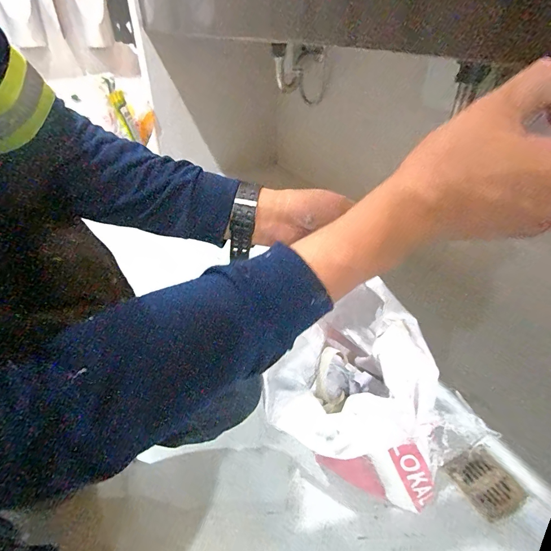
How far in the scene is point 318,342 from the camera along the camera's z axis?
0.620m

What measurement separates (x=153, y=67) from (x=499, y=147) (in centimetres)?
163.3

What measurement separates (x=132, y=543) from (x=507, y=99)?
66.1 centimetres

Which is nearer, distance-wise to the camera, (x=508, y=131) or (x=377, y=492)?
(x=508, y=131)

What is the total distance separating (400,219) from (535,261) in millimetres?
781

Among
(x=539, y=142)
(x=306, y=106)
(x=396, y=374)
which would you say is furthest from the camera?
(x=306, y=106)

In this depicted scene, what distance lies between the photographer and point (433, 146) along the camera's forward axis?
196mm

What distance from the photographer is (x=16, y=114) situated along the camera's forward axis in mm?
271

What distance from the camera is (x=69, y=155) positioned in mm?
314

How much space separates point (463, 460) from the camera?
598 millimetres

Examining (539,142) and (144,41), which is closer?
(539,142)

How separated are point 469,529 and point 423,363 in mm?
285

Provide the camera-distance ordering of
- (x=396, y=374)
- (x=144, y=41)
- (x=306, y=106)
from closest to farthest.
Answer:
1. (x=396, y=374)
2. (x=144, y=41)
3. (x=306, y=106)

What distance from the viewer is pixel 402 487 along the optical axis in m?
0.504

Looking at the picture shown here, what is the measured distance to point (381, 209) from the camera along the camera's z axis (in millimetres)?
210

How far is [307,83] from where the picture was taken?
147.4cm

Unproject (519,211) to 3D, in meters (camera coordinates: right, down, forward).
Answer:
(0.132, -0.034, 0.186)

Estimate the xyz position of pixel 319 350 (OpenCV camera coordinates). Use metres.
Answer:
(0.079, 0.133, 0.614)

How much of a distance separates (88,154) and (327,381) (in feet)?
1.579

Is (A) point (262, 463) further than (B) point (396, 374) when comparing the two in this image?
Yes

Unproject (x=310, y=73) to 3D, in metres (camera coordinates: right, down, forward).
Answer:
(0.146, -0.851, 1.450)

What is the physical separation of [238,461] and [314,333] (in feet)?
0.840

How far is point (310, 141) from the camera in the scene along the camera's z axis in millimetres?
1725
